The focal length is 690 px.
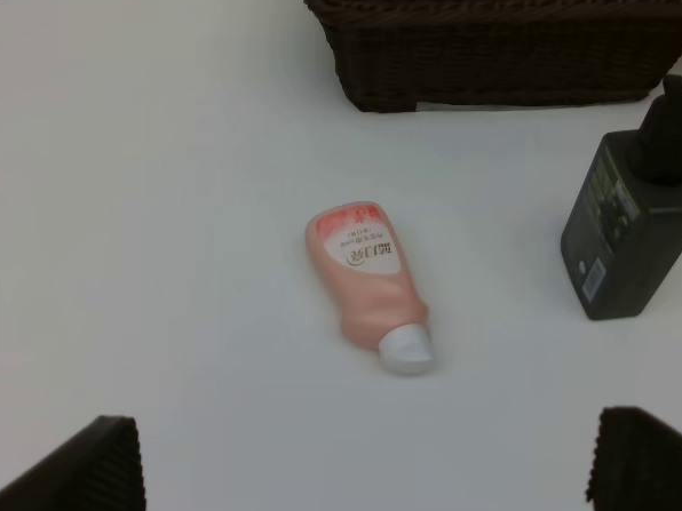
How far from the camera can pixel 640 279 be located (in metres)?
0.384

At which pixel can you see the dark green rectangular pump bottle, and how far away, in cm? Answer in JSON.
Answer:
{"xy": [631, 229], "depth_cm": 35.4}

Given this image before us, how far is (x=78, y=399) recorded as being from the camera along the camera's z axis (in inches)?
15.16

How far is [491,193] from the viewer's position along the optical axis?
1.585 feet

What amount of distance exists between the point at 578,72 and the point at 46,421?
414 mm

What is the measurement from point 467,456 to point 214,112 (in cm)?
31.2

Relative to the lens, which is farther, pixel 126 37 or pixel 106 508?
pixel 126 37

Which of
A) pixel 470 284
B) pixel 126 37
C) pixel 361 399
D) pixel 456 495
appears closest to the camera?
pixel 456 495

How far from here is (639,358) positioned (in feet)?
1.329

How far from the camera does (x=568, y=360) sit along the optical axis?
40.4 centimetres

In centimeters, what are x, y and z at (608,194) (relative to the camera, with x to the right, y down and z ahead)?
(14.3, -3.2, 37.4)

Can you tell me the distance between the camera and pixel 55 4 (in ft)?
1.966

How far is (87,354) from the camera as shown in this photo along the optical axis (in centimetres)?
40.2

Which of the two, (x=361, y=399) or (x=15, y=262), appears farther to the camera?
(x=15, y=262)

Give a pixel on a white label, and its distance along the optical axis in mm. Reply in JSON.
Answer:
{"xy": [364, 249], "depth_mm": 414}

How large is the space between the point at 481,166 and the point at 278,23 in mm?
222

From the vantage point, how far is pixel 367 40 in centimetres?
46.2

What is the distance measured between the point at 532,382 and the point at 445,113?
228 millimetres

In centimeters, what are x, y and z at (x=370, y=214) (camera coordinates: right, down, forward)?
(1.8, -2.6, 43.1)

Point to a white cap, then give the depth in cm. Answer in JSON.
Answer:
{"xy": [407, 350], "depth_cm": 37.8}
